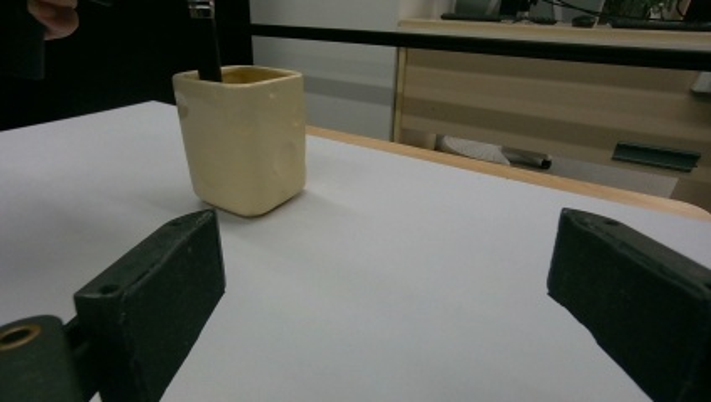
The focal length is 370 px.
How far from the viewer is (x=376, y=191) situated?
0.353 m

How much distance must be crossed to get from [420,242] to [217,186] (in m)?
0.167

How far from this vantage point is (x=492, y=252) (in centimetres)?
27.0

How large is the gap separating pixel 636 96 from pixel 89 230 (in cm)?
141.4

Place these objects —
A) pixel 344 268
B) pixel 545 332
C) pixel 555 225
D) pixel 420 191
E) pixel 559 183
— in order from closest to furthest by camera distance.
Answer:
pixel 545 332 → pixel 344 268 → pixel 555 225 → pixel 420 191 → pixel 559 183

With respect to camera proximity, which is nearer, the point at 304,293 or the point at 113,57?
the point at 304,293

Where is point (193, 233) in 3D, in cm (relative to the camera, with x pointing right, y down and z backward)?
(-3.6, 0.7, -8.2)

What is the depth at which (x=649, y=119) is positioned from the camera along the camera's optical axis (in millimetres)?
1130

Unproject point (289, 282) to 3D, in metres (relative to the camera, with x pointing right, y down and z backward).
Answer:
(-0.042, 0.052, -0.234)

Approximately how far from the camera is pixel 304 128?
0.314 metres

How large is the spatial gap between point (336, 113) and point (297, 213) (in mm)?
1422

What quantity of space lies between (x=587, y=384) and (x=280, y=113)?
0.255 metres

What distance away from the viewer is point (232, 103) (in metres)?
0.251

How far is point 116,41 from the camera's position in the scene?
37.10 inches

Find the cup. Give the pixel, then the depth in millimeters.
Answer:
[243,139], 266 millimeters

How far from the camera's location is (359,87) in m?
1.564

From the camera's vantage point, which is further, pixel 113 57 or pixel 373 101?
pixel 373 101

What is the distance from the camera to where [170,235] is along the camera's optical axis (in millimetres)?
80
